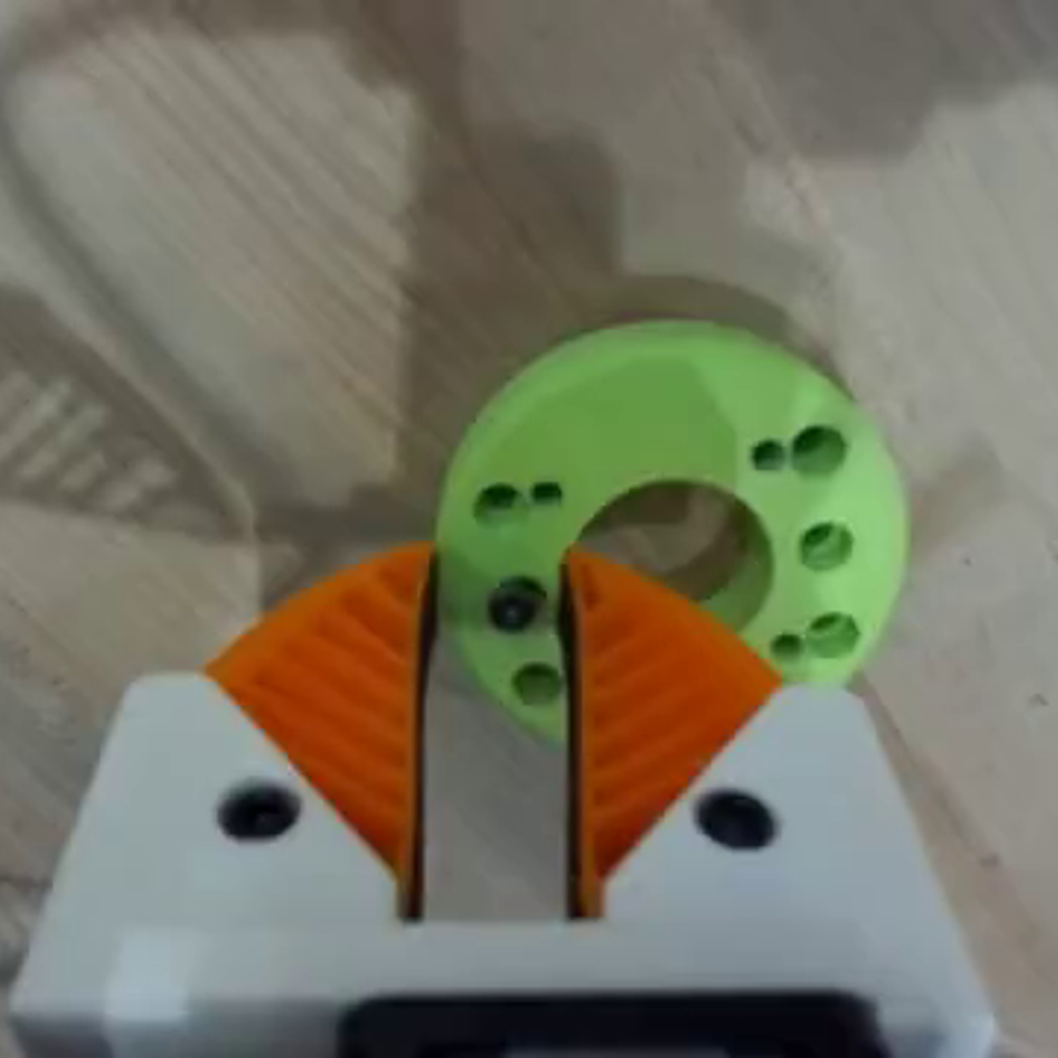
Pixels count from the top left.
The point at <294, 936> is 126 mm above the work surface.
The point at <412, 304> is 0 mm above the work surface.
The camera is 193 mm above the work surface.
